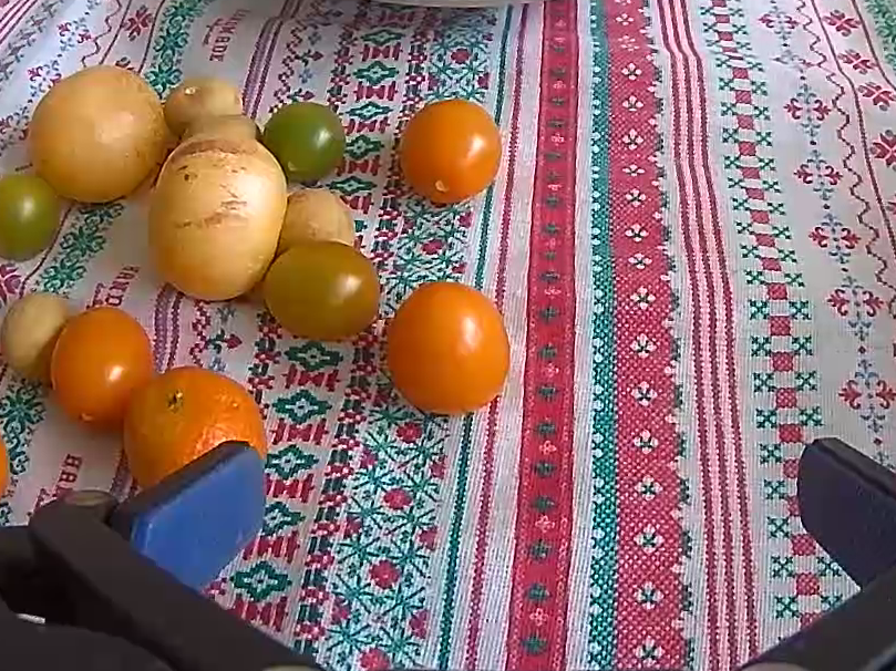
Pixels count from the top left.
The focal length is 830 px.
### Moving a pointer leftward across the image, is the orange tomato at pixel (x=448, y=354) reached after the tan round fruit at pixel (x=96, y=135)?
A: yes
B: no
B

### A hand reaching in from which edge of the photo is more likely to knock the tan round fruit at pixel (x=96, y=135), left or right?
A: left
B: right
A

### In photo terms, if a rope tied to the patterned cloth at pixel (x=737, y=239) is pulled leftwards, does the patterned cloth at pixel (x=737, y=239) move away from the centre or toward the centre?
A: away from the centre
B: toward the centre
B

### If the picture loses rows of pixels from its top, does the tan round fruit at pixel (x=96, y=135) outlast the orange tomato at pixel (x=448, y=354)?
A: yes
B: no
B

